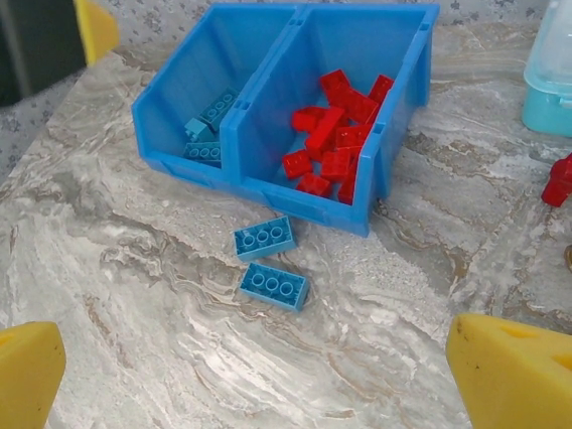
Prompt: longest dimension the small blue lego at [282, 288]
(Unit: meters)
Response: 0.068

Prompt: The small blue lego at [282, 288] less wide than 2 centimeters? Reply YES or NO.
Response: NO.

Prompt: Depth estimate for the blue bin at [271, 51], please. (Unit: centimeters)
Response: 45.1

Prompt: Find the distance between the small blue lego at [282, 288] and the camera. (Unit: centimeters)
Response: 38.9

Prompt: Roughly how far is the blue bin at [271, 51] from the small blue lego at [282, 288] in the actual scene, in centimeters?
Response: 26.3

